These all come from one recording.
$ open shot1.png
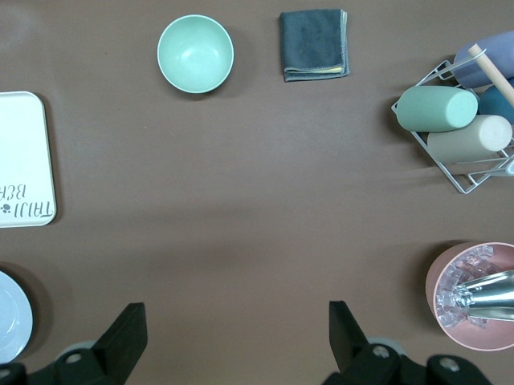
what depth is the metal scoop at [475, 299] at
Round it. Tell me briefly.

Maybe 22 inches.

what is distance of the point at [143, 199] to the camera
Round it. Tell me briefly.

It's 25 inches away.

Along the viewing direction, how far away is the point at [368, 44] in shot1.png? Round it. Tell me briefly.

The point at [368, 44] in shot1.png sits about 23 inches away.

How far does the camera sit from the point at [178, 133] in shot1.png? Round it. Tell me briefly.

I'd say 24 inches.

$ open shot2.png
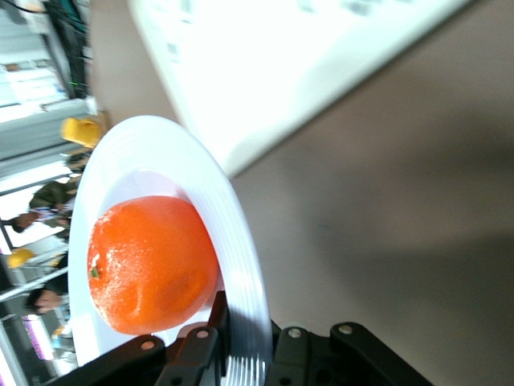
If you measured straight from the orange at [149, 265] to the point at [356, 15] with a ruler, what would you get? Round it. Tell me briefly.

About 7 inches, straight-line.

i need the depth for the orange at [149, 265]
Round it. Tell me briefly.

Maybe 6 inches.

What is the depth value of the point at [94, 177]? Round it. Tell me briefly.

About 9 inches.

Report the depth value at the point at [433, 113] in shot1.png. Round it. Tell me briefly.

It's roughly 19 inches from the lens.

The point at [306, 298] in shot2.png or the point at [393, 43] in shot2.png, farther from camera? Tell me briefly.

I think the point at [306, 298] in shot2.png.

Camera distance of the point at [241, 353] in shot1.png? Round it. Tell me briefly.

Estimated at 26 inches.

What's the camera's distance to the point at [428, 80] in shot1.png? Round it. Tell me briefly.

I'd estimate 23 inches.

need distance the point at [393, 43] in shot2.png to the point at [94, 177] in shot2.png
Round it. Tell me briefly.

They're about 8 inches apart.

